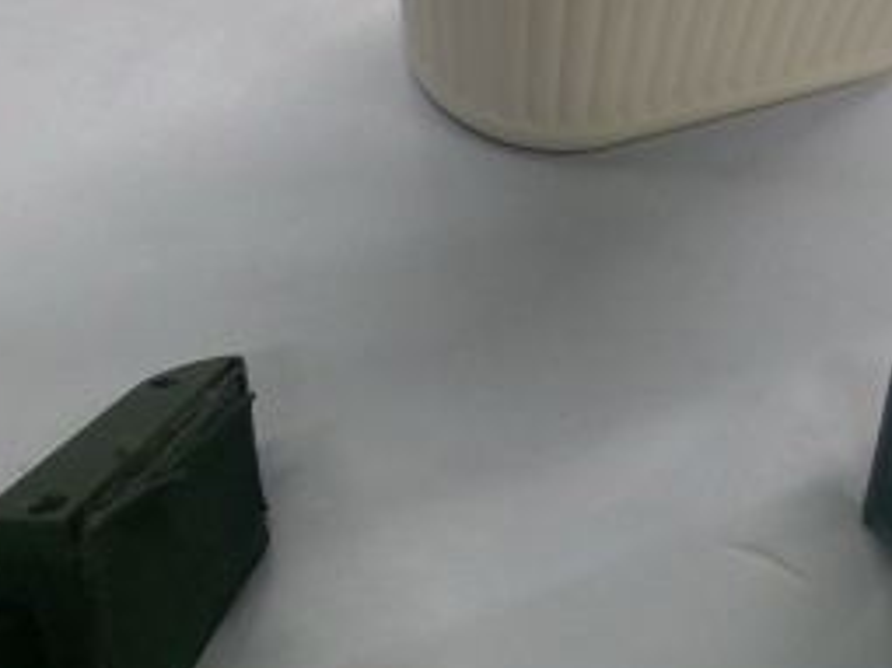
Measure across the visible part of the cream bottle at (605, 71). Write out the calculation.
Actual size ≈ 8.5 cm
Edges: (411, 71), (886, 71)
Size in the image = 886 − 411 = 475 px
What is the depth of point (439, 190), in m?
0.125
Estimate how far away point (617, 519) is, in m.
0.103
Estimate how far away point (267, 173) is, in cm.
12.6
